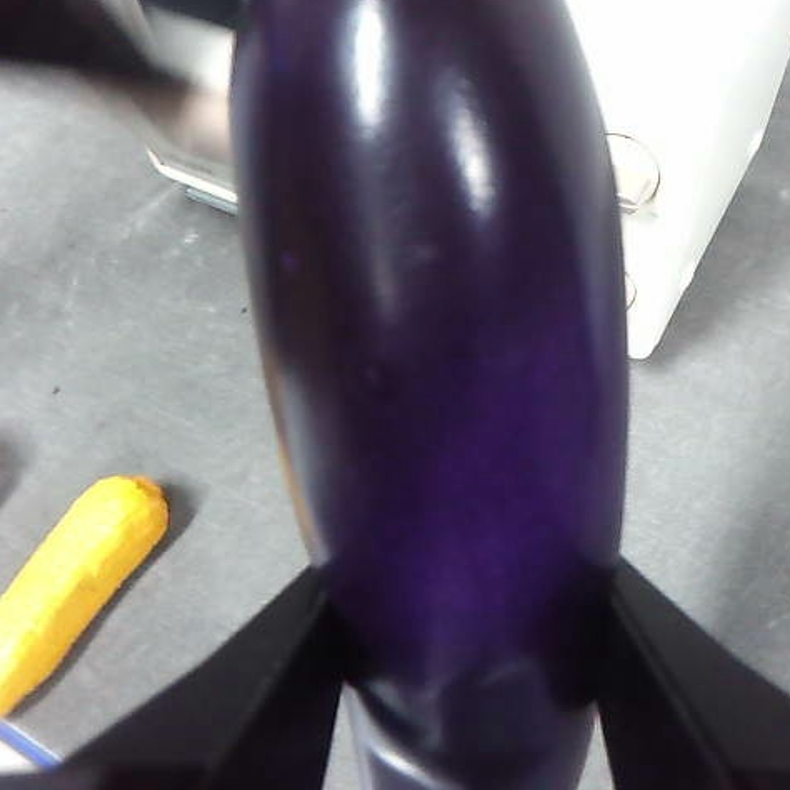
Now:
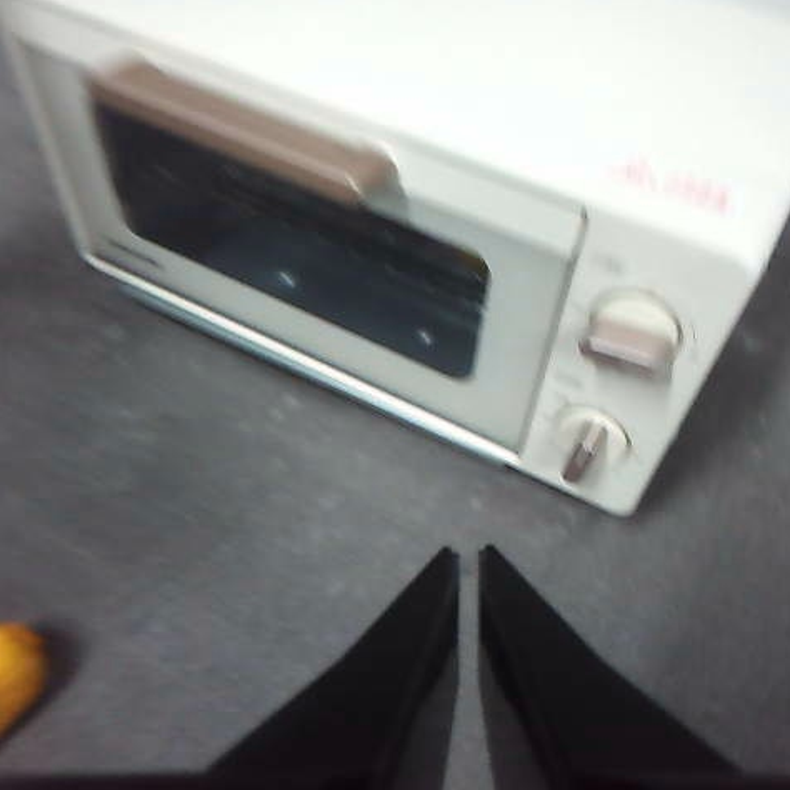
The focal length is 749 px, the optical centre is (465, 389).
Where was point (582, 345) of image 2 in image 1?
hidden
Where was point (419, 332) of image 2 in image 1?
hidden
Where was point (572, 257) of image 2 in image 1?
hidden
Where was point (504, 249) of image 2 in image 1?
hidden
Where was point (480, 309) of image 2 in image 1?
hidden
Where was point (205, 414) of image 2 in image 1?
hidden
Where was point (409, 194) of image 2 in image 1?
hidden
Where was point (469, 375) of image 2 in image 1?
hidden
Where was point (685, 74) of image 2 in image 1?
out of view
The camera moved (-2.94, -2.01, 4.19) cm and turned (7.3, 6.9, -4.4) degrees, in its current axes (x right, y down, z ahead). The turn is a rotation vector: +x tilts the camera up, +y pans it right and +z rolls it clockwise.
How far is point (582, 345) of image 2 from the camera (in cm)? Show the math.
Same point in image 1: hidden, so can't triangulate
Depth by eye ≈ 29.3 cm
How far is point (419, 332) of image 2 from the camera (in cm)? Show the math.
Same point in image 1: hidden, so can't triangulate
Depth by eye ≈ 37.0 cm
